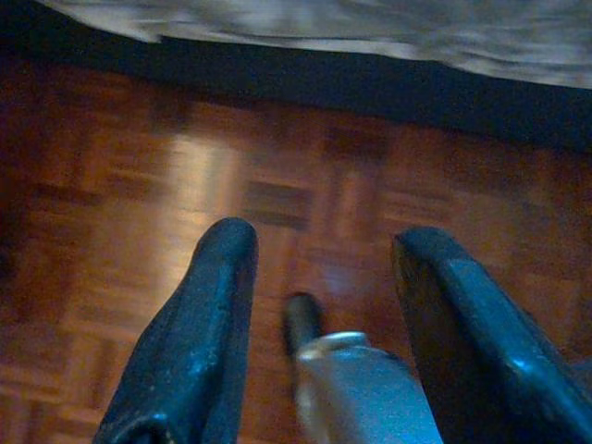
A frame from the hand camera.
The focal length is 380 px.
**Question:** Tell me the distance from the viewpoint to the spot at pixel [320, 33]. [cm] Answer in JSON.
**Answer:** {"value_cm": 45.4}

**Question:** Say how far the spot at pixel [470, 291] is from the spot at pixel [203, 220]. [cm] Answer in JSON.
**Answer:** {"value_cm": 63.1}

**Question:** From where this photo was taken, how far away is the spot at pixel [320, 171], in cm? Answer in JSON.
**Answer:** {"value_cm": 67.5}

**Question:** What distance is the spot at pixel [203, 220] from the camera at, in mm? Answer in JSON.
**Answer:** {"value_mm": 665}

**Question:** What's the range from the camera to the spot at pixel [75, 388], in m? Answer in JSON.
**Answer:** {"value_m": 0.637}

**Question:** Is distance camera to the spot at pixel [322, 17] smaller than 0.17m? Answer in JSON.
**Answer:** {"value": false}

